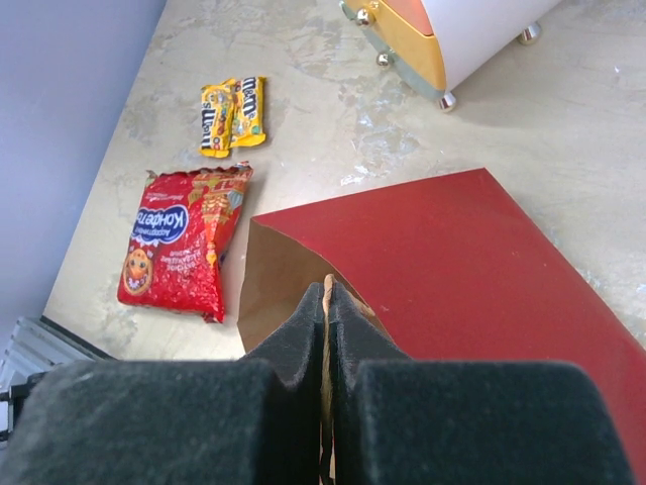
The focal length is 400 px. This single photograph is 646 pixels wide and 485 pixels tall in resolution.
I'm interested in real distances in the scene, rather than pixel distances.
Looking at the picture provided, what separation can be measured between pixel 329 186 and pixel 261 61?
27.7 cm

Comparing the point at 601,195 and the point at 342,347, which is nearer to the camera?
the point at 342,347

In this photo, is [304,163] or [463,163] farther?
[304,163]

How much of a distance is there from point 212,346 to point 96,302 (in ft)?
0.904

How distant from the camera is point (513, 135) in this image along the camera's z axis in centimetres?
47.1

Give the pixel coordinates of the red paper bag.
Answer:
(434, 253)

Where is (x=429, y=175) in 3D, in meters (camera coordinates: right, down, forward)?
(0.126, -0.092, 0.502)

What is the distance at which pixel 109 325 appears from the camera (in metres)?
0.674

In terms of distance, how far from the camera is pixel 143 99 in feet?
2.533

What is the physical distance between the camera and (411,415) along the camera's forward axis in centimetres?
3.2

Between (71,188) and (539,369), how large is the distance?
0.910 metres

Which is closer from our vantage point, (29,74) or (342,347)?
(342,347)

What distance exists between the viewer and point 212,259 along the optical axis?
1.773ft

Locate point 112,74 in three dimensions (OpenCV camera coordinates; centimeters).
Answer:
(-43.5, -34.7, 78.4)

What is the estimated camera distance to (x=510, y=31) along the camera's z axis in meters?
0.399

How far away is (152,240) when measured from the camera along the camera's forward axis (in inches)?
23.01

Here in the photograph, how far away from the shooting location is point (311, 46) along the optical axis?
2.061ft

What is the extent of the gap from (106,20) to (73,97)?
166mm
